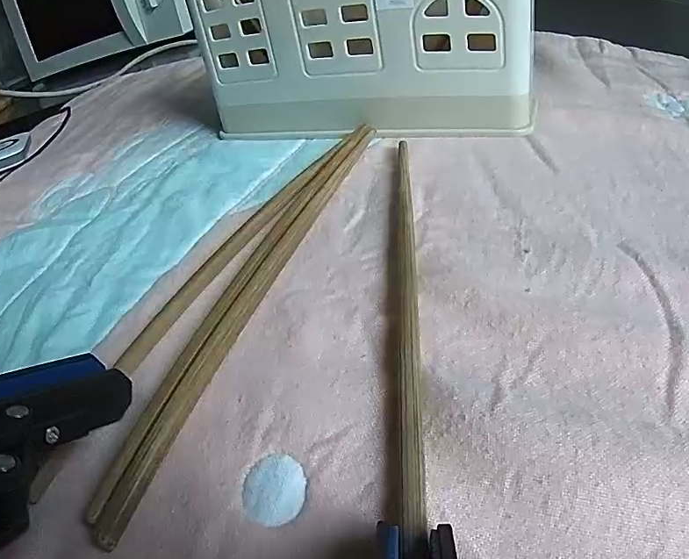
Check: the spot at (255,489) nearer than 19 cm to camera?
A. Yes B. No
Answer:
A. Yes
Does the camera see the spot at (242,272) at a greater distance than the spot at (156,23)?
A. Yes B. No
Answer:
B. No
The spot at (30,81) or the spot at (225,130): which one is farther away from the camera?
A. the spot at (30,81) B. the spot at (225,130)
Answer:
A. the spot at (30,81)
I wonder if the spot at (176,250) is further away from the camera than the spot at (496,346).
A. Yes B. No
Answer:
A. Yes
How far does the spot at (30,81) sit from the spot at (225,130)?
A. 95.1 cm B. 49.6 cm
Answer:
A. 95.1 cm
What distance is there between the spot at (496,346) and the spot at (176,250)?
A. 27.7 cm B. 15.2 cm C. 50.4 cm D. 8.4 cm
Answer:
B. 15.2 cm
